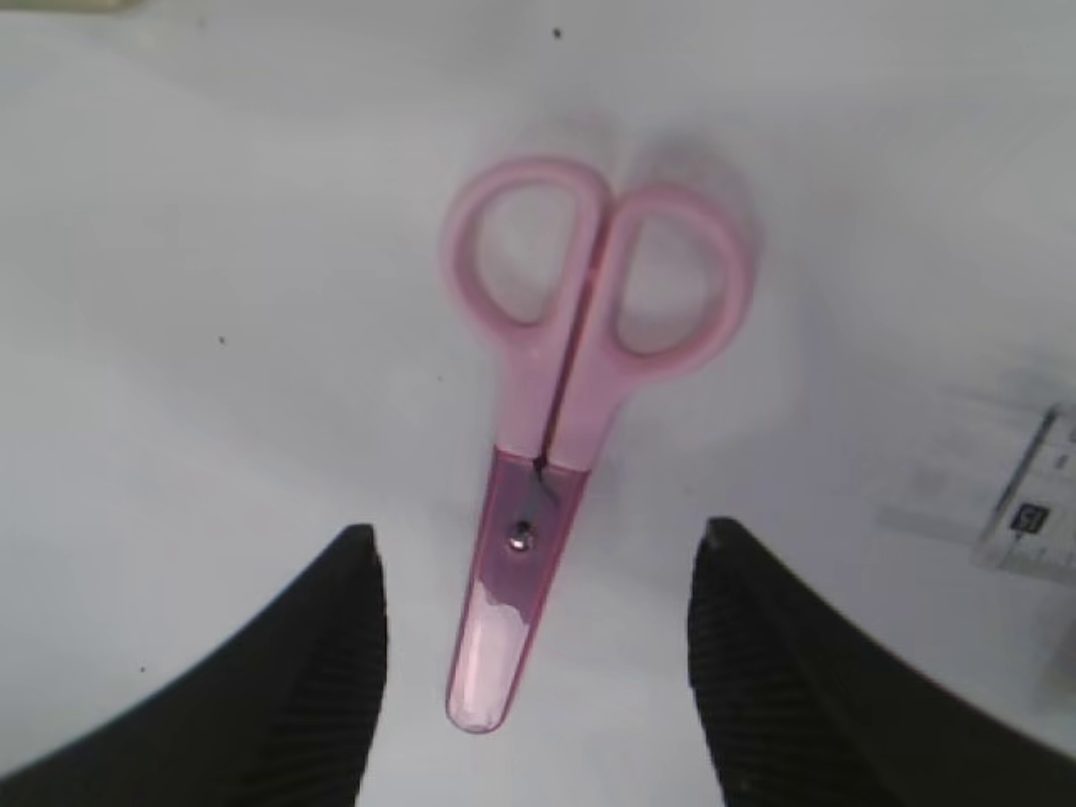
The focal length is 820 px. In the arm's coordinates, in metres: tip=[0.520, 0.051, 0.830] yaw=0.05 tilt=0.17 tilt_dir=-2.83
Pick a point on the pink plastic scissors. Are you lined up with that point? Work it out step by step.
Pink plastic scissors: at (562, 406)
Going straight down, the gripper lands at: (563, 416)
Gap right in the picture ≈ -0.001 m
Gap up in the picture ≈ 0.002 m
Picture right, in the arm's axes = (cos(yaw), sin(yaw)) = (cos(0.05), sin(0.05)) = (0.999, 0.050)
Picture up, in the arm's axes = (-sin(yaw), cos(yaw)) = (-0.050, 0.999)
Move = gap right × picture right + gap up × picture up = -0.001 × (0.999, 0.050) + 0.002 × (-0.050, 0.999) = (-0.001, 0.002) m
Target = tip + move = (0.520, 0.051) + (-0.001, 0.002) = (0.519, 0.053) m
Distance to move = √((-0.001)² + 0.002²) = 0.002 m
Lined up (within 0.02 m)? 0.002 < 0.02, so yes
